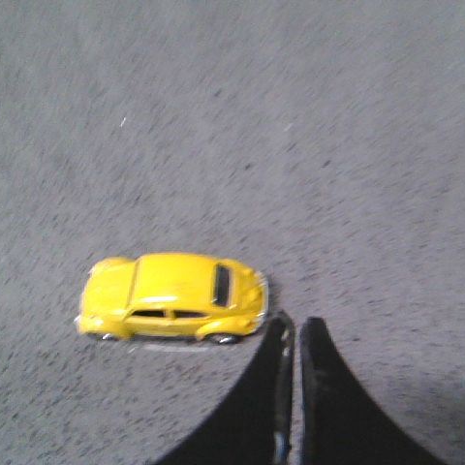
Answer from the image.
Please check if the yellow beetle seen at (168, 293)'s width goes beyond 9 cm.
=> No
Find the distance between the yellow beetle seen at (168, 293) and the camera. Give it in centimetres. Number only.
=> 25.8
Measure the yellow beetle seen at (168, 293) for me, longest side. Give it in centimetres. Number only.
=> 10.8
